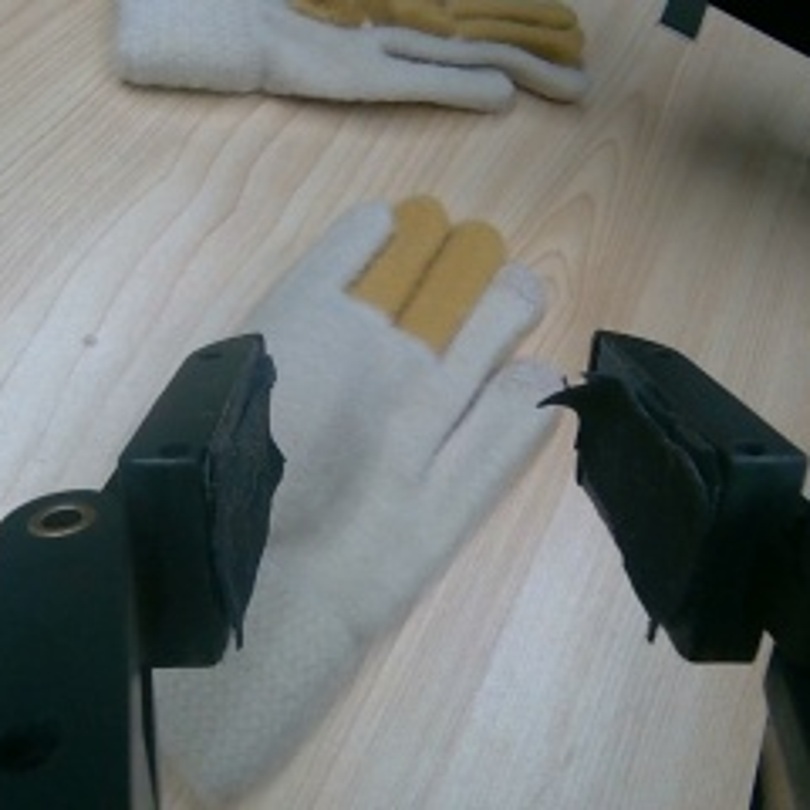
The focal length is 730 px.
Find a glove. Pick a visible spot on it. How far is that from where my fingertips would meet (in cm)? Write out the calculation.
Where the fingertips would meet: pixel (444, 447), depth ≈ 11.2 cm
Glove: pixel (227, 45), depth ≈ 26.7 cm
Forward = object depth − fingertip depth = 26.7 − 11.2 = 15.5 cm
Right of the fingertips ≈ -6.5 cm
Down from the fingertips ≈ -13.8 cm
Distance = √(forward² + right² + down²) = √(15.5² + (-6.5)² + (-13.8)²) = 21.7 cm
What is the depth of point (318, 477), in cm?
20.8
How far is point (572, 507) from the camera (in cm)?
23.2
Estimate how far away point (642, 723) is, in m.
0.205
